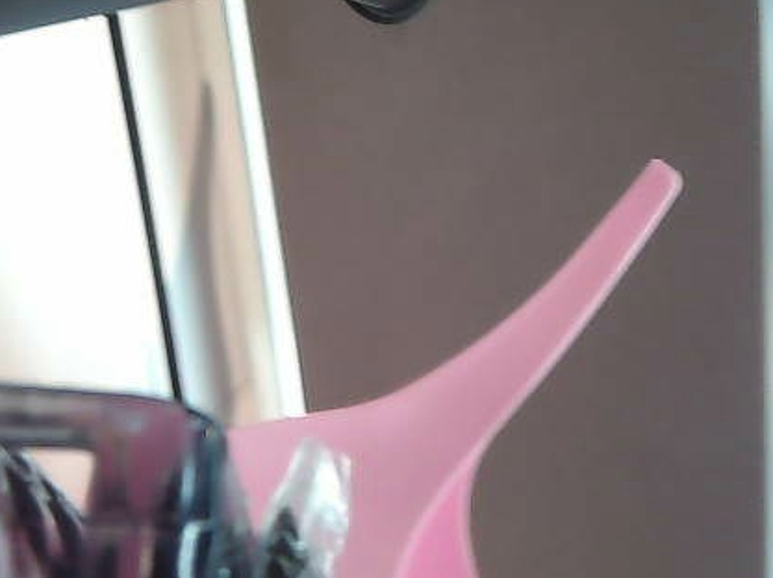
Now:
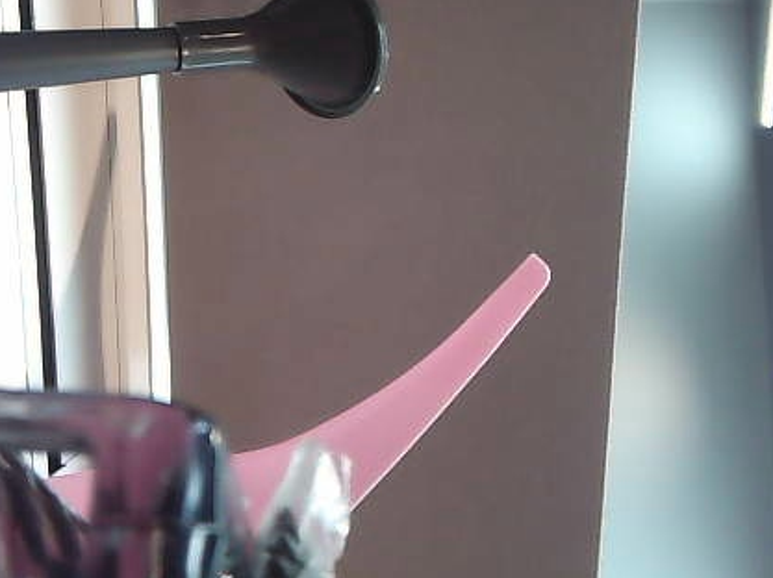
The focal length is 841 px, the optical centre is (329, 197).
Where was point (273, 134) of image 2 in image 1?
[367, 86]
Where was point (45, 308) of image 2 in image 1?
[159, 283]
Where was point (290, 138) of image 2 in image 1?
[385, 88]
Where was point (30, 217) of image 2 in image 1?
[132, 190]
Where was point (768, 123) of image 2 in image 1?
out of view
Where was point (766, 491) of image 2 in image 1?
out of view
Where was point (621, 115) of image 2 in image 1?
[747, 14]
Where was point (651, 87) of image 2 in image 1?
out of view
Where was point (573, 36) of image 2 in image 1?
out of view
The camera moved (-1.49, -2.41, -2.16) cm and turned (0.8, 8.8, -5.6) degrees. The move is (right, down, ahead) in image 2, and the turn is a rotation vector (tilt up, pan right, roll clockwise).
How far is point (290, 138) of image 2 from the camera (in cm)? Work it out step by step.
In image 1: (385, 88)
Lens distortion: small
With the camera's turn undone = (385, 88) rotated by (-0.8, -8.8, 5.6) degrees = (266, 100)
Shift in y = 100 - 138 = -38 px
Pixels from centre = 100 - 197 = -97 px
Depth = (focal length × move down - pixels from centre × move ahead) / shift = (841 × (-2.41) - (-97) × (-2.16)) / (-38) = (-2026.81 - 209.52) / (-38) = -2236.33 / (-38) = 58.9 cm
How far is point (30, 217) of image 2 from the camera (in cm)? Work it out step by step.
In image 1: (132, 190)
Lens distortion: small
With the camera's turn undone = (132, 190) rotated by (-0.8, -8.8, 5.6) degrees = (-9, 175)
Shift in y = 175 - 217 = -42 px
Pixels from centre = 175 - 197 = -22 px
Depth = (focal length × move down - pixels from centre × move ahead) / shift = (841 × (-2.41) - (-22) × (-2.16)) / (-42) = (-2026.81 - 47.52) / (-42) = -2074.33 / (-42) = 49.4 cm
